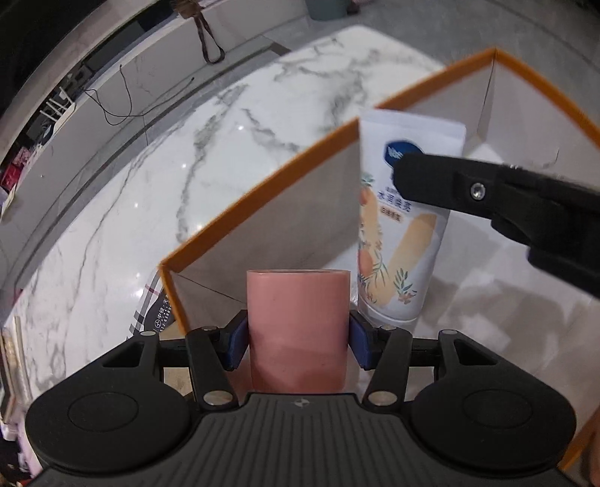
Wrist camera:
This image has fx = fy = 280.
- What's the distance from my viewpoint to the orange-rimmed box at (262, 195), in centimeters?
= 14.4
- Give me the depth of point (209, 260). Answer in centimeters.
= 15.4
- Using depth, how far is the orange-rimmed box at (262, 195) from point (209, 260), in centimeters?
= 4.8
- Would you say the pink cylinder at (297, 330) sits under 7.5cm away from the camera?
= no
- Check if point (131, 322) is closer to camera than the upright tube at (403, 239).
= no
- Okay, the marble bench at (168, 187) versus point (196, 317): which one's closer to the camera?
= point (196, 317)
